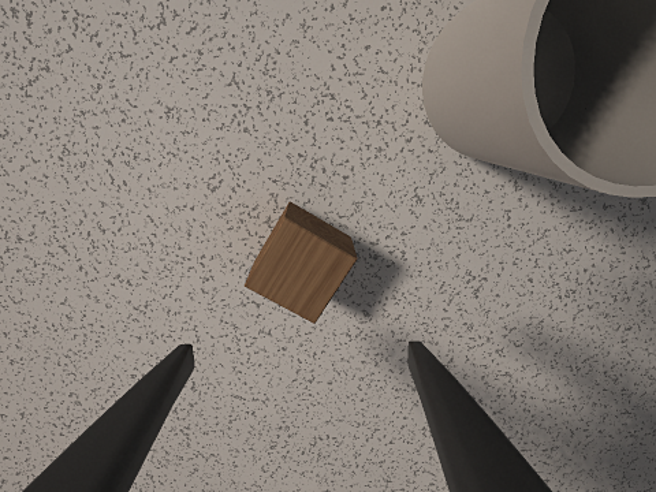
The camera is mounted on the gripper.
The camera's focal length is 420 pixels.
* **closer to gripper tips (the block, the mug):** block
* **fingertip distance (pixel x=115, y=272) (cm):** 13.3
